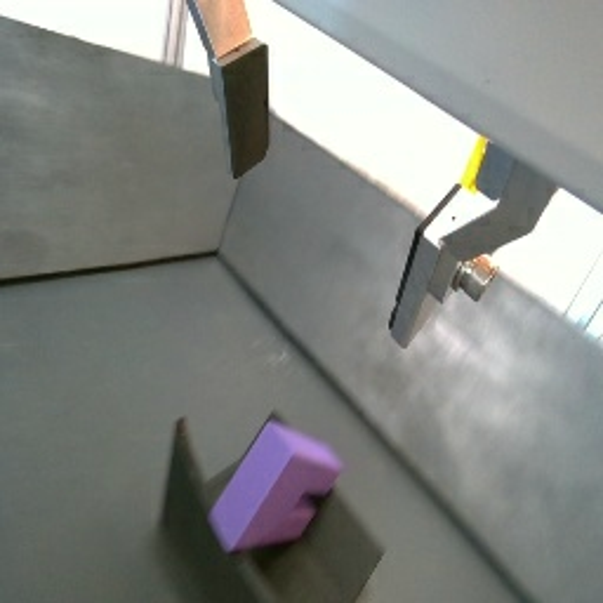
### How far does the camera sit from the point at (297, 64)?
The point at (297, 64) sits about 67.0 cm away.

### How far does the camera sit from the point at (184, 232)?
The point at (184, 232) sits about 50.7 cm away.

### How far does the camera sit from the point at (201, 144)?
The point at (201, 144) sits about 53.8 cm away.

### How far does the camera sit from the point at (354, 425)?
The point at (354, 425) sits about 40.0 cm away.

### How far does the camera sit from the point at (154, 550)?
The point at (154, 550) sits about 24.6 cm away.

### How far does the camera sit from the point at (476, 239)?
The point at (476, 239) sits about 9.8 cm away.

